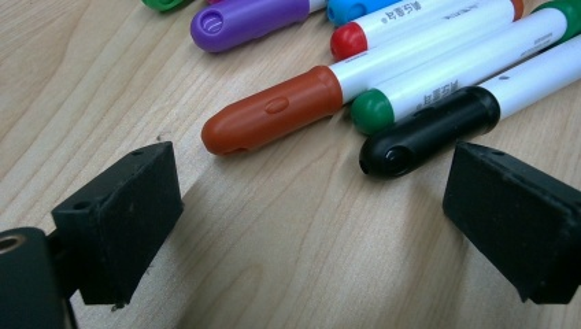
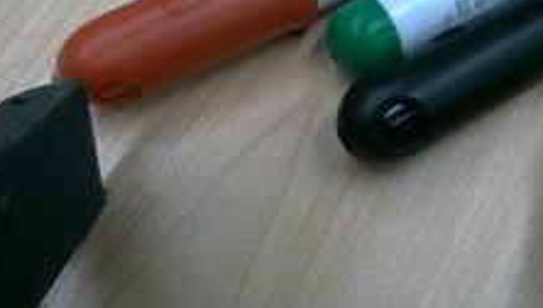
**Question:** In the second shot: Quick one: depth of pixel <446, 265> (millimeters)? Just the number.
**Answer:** 91

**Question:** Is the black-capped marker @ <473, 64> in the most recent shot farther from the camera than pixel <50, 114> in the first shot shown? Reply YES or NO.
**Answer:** NO

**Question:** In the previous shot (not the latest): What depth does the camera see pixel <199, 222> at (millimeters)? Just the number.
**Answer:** 95

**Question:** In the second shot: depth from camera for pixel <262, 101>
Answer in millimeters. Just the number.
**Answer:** 103

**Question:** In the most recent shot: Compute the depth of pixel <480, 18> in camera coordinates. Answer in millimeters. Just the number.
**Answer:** 90

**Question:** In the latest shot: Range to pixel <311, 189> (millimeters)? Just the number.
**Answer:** 97

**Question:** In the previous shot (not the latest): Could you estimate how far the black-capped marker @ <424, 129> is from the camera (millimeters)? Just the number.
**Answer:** 90

